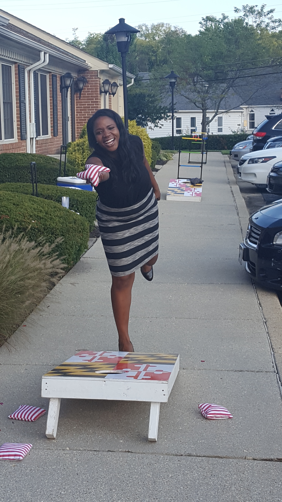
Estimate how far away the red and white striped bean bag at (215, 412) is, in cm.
346.3
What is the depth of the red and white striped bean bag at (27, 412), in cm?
346.5
